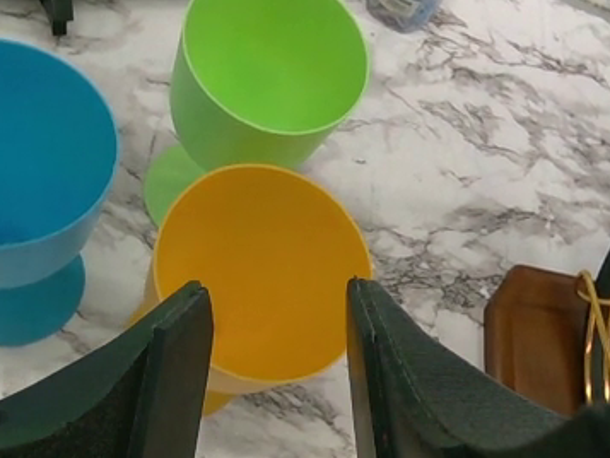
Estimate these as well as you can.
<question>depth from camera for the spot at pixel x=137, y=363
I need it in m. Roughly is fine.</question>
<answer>0.10</answer>
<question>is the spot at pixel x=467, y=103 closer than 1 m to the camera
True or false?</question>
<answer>true</answer>
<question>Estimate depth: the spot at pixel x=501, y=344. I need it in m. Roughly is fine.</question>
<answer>0.45</answer>
